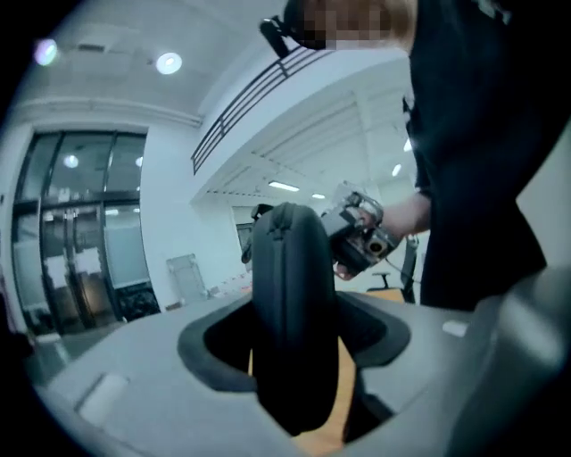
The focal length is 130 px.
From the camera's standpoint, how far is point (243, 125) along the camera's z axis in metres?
1.468

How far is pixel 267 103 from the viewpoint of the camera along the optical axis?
1.247 metres

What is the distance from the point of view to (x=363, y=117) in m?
1.487

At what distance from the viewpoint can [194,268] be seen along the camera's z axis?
2.357 m

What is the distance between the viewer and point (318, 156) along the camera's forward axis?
255.1 centimetres

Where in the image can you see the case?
[286, 269]

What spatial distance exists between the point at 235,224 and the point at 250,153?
2.395 metres

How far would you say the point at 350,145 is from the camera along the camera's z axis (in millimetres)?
2308

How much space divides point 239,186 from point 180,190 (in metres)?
1.398

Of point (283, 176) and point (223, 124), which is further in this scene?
point (283, 176)

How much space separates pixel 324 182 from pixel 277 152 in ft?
7.322

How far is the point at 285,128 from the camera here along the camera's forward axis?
1.661 metres

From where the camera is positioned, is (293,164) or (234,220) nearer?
(293,164)

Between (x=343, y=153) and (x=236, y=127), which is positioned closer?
(x=236, y=127)

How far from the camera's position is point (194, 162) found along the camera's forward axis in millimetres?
2659

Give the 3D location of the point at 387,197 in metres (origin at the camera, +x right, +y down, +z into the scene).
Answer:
(3.736, -1.089, 4.504)

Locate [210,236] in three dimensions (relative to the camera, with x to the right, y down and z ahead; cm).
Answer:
(-191.2, 24.5, 286.5)

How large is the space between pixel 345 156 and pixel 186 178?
370.3 cm
